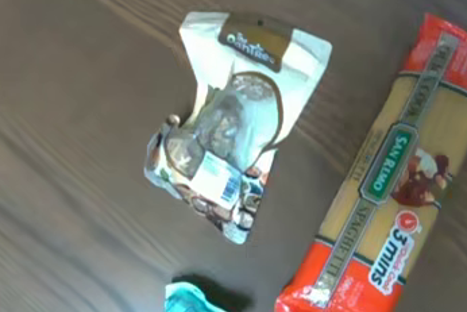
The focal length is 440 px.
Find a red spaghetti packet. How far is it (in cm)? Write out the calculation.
Position in the image: (344, 289)
Edges: (353, 163), (441, 204)
Size in the image = √((441 - 353)² + (204 - 163)²) = 97 px
Real size ≈ 8.4 cm
Distance from the camera = focal length × real size / size in the image = 440 × 8.4 / 97 = 38.1 cm
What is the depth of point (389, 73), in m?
0.45
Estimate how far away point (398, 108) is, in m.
0.41
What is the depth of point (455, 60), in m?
0.41
